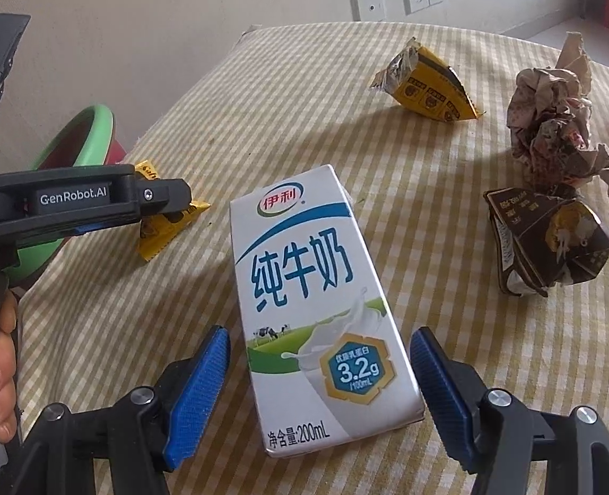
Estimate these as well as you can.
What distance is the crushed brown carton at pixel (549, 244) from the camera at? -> Looks like 100mm.
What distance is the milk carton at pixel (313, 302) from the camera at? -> Looks like 110mm.
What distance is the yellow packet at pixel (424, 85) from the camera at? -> Looks like 179mm.
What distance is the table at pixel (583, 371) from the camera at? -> Looks like 97mm.
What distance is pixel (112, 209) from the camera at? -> Looks like 121mm.
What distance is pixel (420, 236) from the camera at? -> Looks like 156mm.
